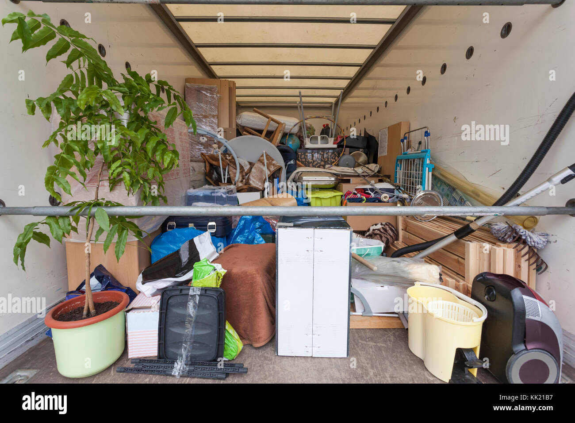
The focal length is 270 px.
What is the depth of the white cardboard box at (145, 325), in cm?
138.9
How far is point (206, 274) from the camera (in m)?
1.391
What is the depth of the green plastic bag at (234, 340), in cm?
138.7
